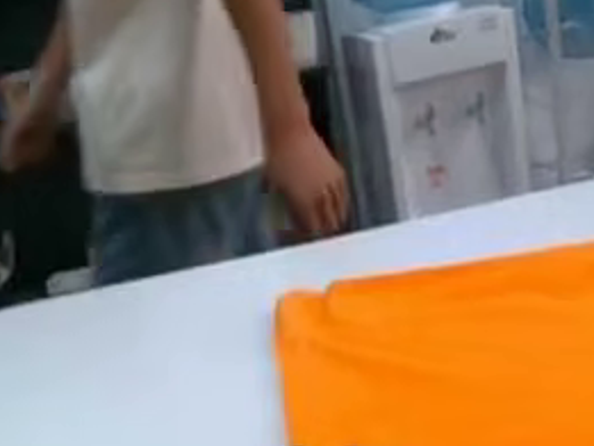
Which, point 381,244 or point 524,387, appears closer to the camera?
point 524,387

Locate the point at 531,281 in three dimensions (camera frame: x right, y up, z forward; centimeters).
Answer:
(14.1, -3.6, 45.1)

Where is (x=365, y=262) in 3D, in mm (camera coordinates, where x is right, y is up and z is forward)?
(50, -30, 554)

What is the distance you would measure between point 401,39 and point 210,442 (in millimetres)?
1238

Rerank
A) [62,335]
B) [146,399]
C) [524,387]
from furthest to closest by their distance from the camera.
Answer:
1. [62,335]
2. [146,399]
3. [524,387]

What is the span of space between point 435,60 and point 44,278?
41.58 inches

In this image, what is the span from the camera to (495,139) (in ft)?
5.24

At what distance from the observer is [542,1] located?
1630 mm

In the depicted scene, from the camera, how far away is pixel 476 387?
0.35 meters

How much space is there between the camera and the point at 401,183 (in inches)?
62.29

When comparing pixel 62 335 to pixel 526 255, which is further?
pixel 62 335

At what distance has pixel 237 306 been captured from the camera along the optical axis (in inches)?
20.67

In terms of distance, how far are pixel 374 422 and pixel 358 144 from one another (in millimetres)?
1406

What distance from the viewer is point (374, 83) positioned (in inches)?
60.27

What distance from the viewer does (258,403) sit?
1.270ft

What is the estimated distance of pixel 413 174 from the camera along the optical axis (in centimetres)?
158.4

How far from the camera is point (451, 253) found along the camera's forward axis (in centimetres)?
53.7

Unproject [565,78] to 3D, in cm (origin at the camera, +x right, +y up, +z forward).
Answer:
(68.7, 36.5, 195.5)

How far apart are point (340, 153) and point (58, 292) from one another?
72.1 centimetres

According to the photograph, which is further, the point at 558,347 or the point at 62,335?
the point at 62,335

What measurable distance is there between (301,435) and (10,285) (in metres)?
1.63

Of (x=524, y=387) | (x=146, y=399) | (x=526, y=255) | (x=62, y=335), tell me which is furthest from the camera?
(x=62, y=335)

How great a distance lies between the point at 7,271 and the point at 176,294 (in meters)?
1.36
